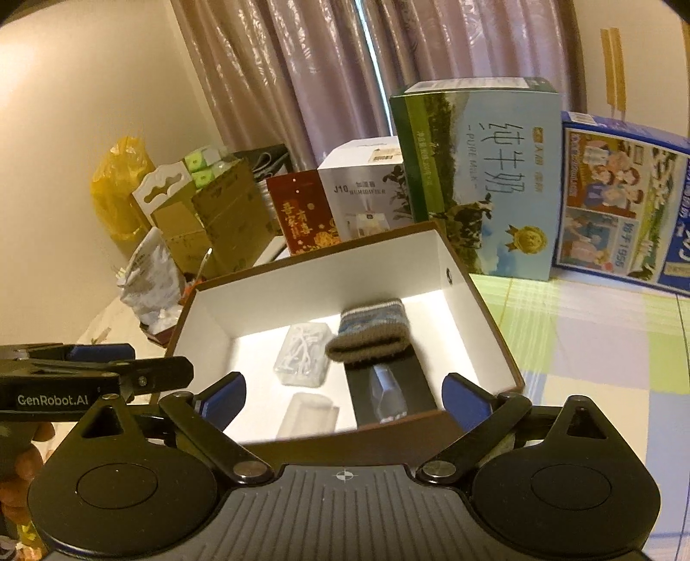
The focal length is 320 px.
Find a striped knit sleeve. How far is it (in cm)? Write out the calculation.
Pixel: (371, 337)
Opposite edges: (327, 344), (409, 324)
Span in the image = sqrt((409 - 327)**2 + (344 - 324)**2) = 84 px
True span ~ 9.0 cm
Distance = focal length * true span / span in the image = 320 * 9.0 / 84 = 34.3 cm
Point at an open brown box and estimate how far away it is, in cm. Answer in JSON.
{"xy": [483, 311], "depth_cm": 26.9}
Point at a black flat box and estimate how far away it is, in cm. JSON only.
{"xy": [388, 389], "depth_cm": 31.2}
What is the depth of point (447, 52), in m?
0.91
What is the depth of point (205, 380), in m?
0.39
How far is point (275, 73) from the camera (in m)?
1.20
